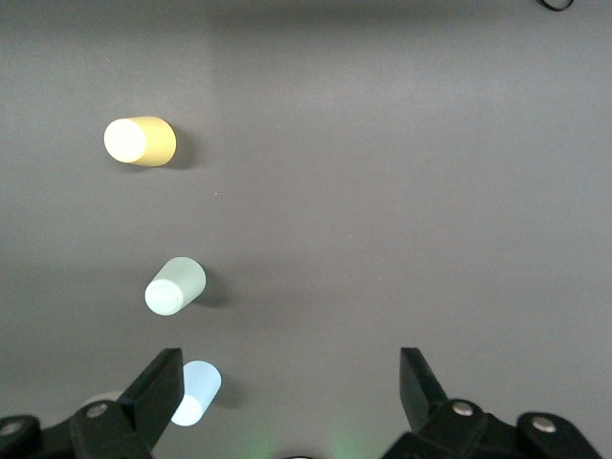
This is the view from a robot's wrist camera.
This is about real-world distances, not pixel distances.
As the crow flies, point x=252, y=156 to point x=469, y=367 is 0.519 meters.
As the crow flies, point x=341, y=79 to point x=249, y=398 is 0.562 meters.
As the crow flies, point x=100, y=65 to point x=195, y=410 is 0.543 meters.
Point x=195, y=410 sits 0.575 meters from the camera.
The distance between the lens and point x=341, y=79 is 0.542 meters.
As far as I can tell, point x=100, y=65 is 0.541 meters from the camera.
